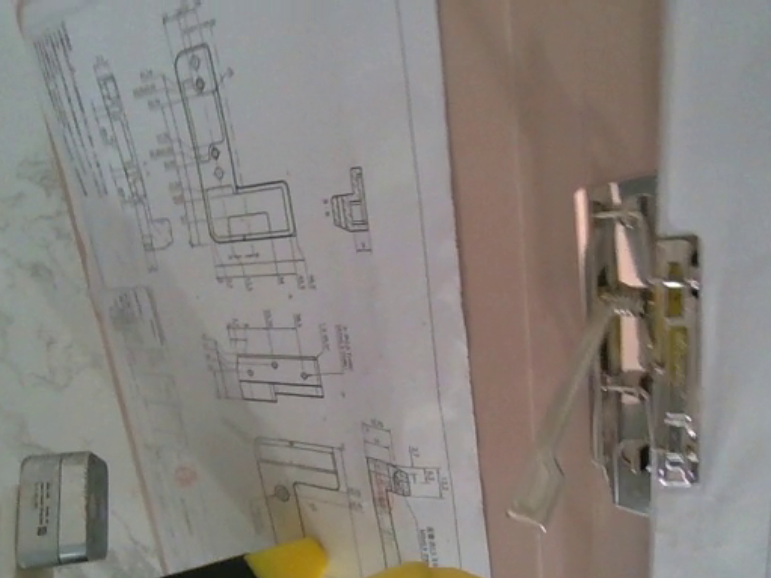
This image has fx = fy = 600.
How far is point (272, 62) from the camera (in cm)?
20.5
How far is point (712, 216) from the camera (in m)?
0.151
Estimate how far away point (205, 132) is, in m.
0.231
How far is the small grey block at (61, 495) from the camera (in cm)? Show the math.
Physical size ≈ 4.2 cm
Edge pixels: (61, 453), (61, 565)
Size in the image = 565 - 453 = 112 px
Distance from the camera = focal length × physical size / size in the image = 600 × 4.2 / 112 = 22.5 cm
